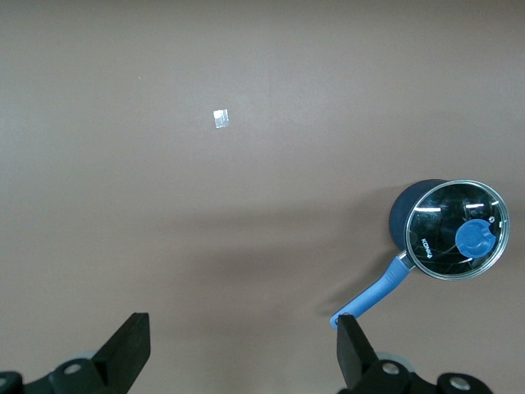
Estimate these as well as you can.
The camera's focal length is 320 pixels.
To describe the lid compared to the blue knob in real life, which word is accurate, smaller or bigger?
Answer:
bigger
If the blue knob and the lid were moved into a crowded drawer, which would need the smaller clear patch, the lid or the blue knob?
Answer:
the blue knob
